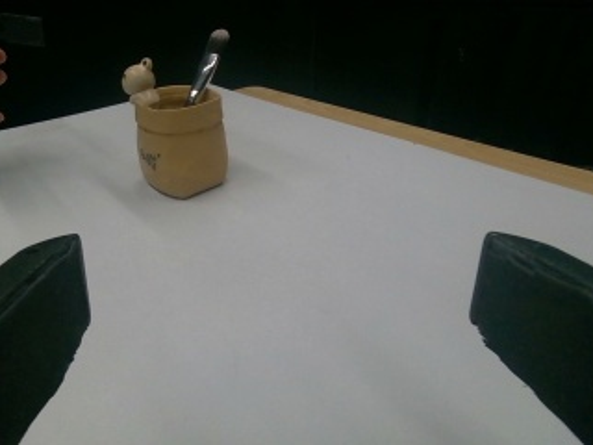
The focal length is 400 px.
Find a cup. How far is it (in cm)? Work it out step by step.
Position in the image: (180, 134)
Edge pixels: (137, 144), (224, 138)
Apparent size = √((224 − 137)² + (144 − 138)²) = 87 px
Real size ≈ 7.3 cm
Depth = focal length × real size / apparent size = 400 × 7.3 / 87 = 33.6 cm
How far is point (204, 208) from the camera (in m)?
0.327
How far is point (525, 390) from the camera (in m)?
0.176
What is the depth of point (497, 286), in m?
0.079
